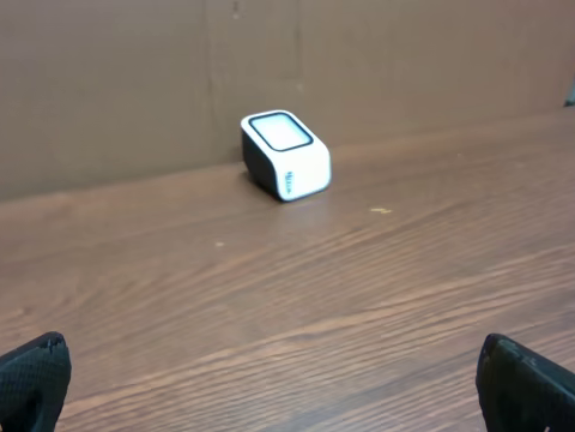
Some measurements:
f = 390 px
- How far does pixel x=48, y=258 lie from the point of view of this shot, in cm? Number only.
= 41.9
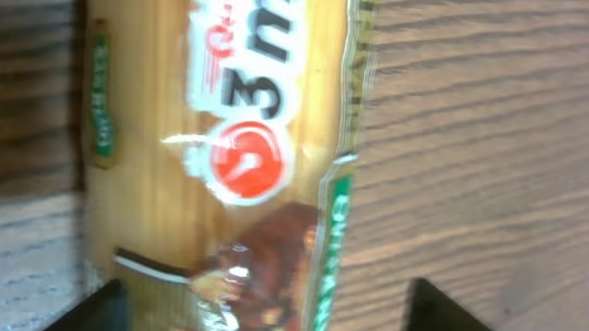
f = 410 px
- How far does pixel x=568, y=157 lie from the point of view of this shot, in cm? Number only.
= 25.1
